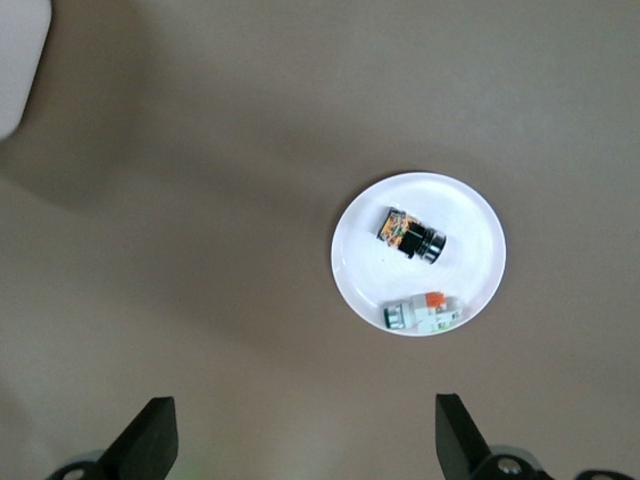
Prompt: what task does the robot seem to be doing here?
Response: Picking or placing small items

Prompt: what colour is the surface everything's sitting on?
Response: Greyish beige

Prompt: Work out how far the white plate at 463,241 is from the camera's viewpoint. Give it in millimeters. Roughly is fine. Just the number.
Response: 469

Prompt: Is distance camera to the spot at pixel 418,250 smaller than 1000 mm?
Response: Yes

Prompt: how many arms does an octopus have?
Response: An octopus has eight arms.

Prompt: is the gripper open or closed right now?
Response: It's open, with the two fingers well apart.

